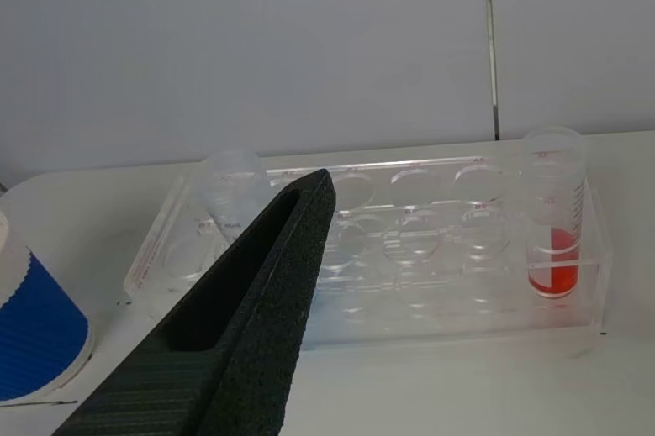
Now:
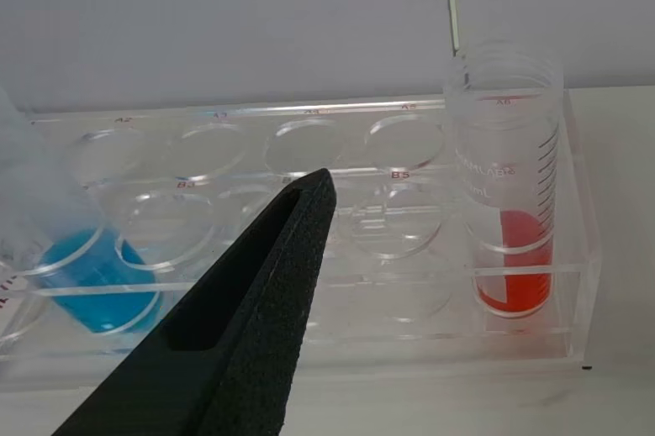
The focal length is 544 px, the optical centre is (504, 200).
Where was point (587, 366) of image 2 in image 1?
[603, 332]
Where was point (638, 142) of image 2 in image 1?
[642, 175]
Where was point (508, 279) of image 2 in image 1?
[553, 270]
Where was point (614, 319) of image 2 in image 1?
[624, 301]
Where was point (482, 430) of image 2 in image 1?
[536, 371]
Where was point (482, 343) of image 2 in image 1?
[533, 317]
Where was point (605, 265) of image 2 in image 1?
[618, 265]
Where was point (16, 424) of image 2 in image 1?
hidden
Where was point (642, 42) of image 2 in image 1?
[644, 100]
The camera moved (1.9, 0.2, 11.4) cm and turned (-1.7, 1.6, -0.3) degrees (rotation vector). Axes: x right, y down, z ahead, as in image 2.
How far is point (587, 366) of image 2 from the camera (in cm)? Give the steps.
In image 1: (603, 332)
Lens distortion: small
Without the rotation = (603, 332) rotated by (1.7, -1.6, 0.3) degrees = (586, 315)
Shift in y = 315 − 366 = -51 px
Pixels from centre = 315 − 200 = 115 px
Depth = (focal length × move down − pixels from centre × move ahead) ÷ shift = (544 × 0.2 − 115 × 11.4) ÷ (-51) = (108.8 − 1311) ÷ (-51) = -1202.2 ÷ (-51) = 23.6 cm
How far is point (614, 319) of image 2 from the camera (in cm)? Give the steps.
In image 1: (624, 301)
Lens distortion: small
Without the rotation = (624, 301) rotated by (1.7, -1.6, 0.3) degrees = (607, 284)
Shift in y = 284 − 319 = -35 px
Pixels from centre = 284 − 200 = 84 px
Depth = (focal length × move down − pixels from centre × move ahead) ÷ shift = (544 × 0.2 − 84 × 11.4) ÷ (-35) = (108.8 − 957.6) ÷ (-35) = -848.8 ÷ (-35) = 24.3 cm
